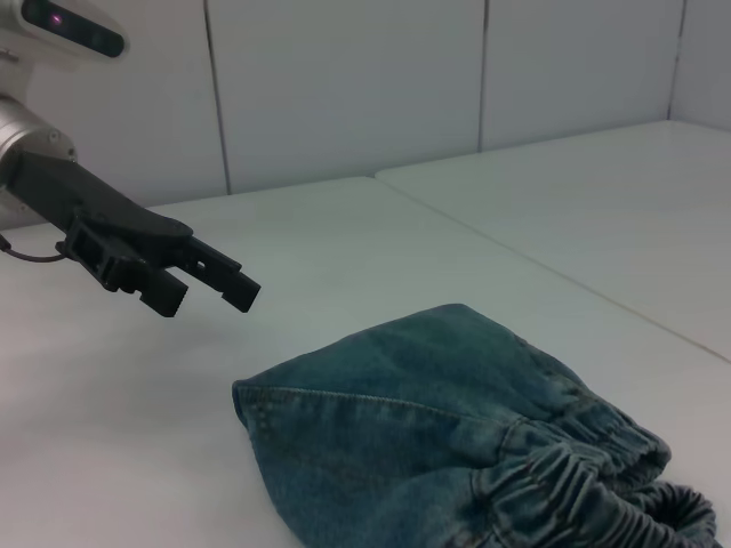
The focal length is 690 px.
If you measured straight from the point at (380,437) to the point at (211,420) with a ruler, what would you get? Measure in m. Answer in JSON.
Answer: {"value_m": 0.139}
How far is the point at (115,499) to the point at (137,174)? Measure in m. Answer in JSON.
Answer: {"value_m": 0.505}
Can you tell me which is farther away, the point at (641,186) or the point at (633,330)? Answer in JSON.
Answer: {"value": "point at (641,186)"}
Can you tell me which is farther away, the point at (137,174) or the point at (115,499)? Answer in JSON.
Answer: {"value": "point at (137,174)"}
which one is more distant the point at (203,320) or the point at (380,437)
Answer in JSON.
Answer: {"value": "point at (203,320)"}
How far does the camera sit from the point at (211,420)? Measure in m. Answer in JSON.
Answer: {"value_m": 0.429}
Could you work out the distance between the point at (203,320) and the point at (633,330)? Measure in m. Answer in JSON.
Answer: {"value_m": 0.329}
